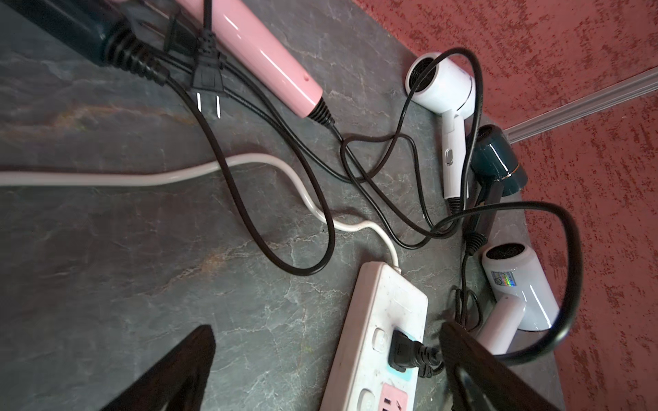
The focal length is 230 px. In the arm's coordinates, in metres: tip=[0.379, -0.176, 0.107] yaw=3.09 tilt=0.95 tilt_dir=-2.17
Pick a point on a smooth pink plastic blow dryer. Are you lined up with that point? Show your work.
Smooth pink plastic blow dryer: at (241, 32)
Where the gripper would land if it went straight down: (250, 311)
Offset right in the picture ≈ -0.039 m
Offset up in the picture ≈ 0.186 m
Picture right, in the arm's axes = (cos(yaw), sin(yaw)) = (cos(3.09), sin(3.09)) = (-0.999, 0.052)
Picture up, in the arm's axes = (-sin(yaw), cos(yaw)) = (-0.052, -0.999)
Move = offset right × picture right + offset up × picture up = -0.039 × (-0.999, 0.052) + 0.186 × (-0.052, -0.999) = (0.029, -0.188) m
New position = tip + move = (0.379, -0.176) + (0.029, -0.188) = (0.408, -0.364) m
Length of the move = √(0.029² + (-0.188)²) = 0.190 m
Lined up (within 0.02 m)? 0.190 ≥ 0.02, so no
